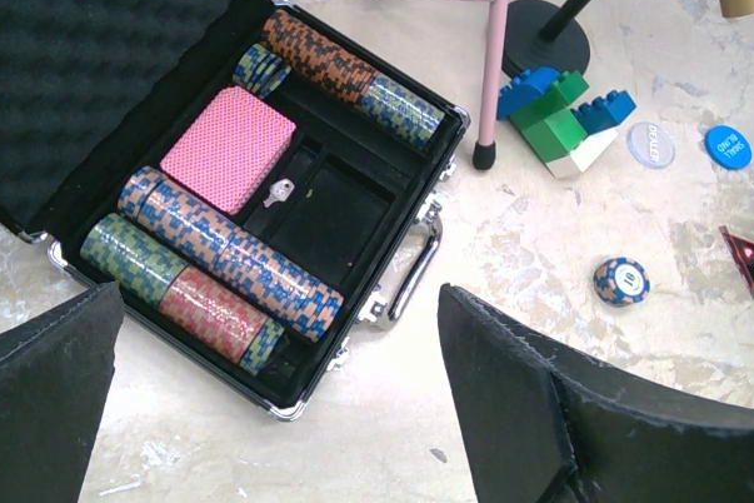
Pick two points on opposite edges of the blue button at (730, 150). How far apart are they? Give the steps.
Real span ≈ 5.1 cm
Edge pixels: (710, 130), (746, 166)
Span in pixels = sqrt((746 - 710)^2 + (166 - 130)^2) = 51 px
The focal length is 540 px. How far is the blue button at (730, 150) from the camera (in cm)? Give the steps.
Depth = focal length * real span / span in pixels = 540 * 5.1 / 51 = 54.0 cm
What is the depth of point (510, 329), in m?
0.11
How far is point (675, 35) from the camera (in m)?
0.61
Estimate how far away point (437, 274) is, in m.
0.45
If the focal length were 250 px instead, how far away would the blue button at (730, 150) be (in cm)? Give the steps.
Depth = focal length * real span / span in pixels = 250 * 5.1 / 51 = 25.0 cm
